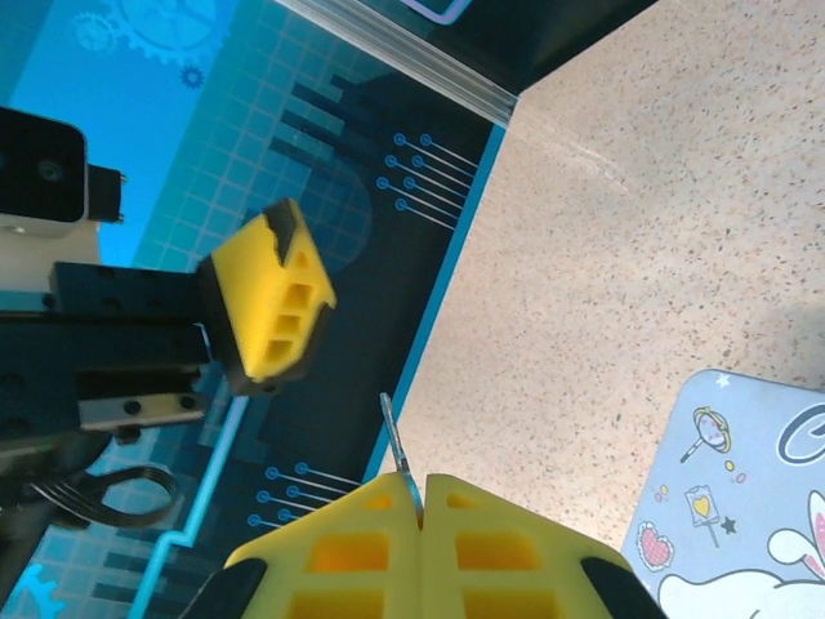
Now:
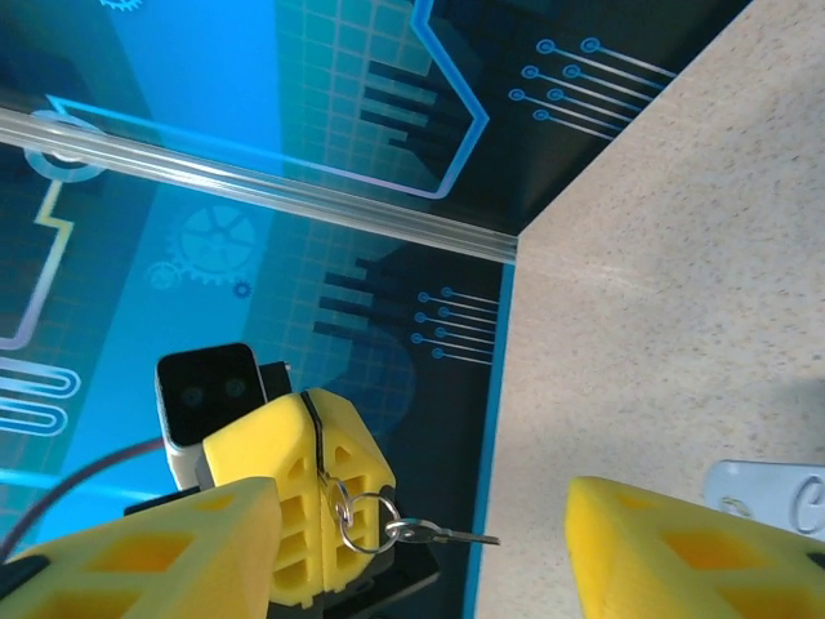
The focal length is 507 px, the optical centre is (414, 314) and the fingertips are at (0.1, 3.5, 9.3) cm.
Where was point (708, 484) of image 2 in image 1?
[684, 388]
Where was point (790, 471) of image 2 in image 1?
[796, 394]
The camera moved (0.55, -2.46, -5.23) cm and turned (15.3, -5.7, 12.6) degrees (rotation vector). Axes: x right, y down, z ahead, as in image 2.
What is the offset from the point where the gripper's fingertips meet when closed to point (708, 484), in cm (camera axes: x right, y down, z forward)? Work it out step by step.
Match in image 1: (684, 388)
Lens distortion: small
Corrected for the turn = (684, 388) rotated by (-15.3, 5.7, -12.6) degrees = (800, 467)
Disparity in x = 800 − 708 = 92 px
Pixels from centre = 800 − 414 = 386 px
Depth = (focal length × move right − pixels from centre × move ahead) / disparity = (507 × 0.55 − 386 × (-5.23)) / 92 = (278.85 − (-2018.78)) / 92 = 2297.63 / 92 = 25.0 cm
Right of the camera ≈ 14.7 cm
Down from the camera ≈ 8.5 cm
From the fingertips = (right, down, depth) − fingertips = (14.7, 8.5, 25.0) − (0.1, 3.5, 9.3) = (14.6, 5.0, 15.7) cm
If I closed now, would that point be between the fingertips? no
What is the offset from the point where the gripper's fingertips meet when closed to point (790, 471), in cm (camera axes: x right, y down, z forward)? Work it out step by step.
Match in image 1: (796, 394)
Lens distortion: small
Corrected for the turn = (796, 394) rotated by (-15.3, 5.7, -12.6) degrees = (935, 447)
Disparity in x = 935 − 790 = 145 px
Pixels from centre = 935 − 414 = 521 px
Depth = (focal length × move right − pixels from centre × move ahead) / disparity = (507 × 0.55 − 521 × (-5.23)) / 145 = (278.85 − (-2724.83)) / 145 = 3003.68 / 145 = 20.7 cm
Right of the camera ≈ 15.6 cm
Down from the camera ≈ 6.5 cm
From the fingertips = (right, down, depth) − fingertips = (15.6, 6.5, 20.7) − (0.1, 3.5, 9.3) = (15.5, 3.0, 11.4) cm
If I closed now, would that point be between the fingertips? no
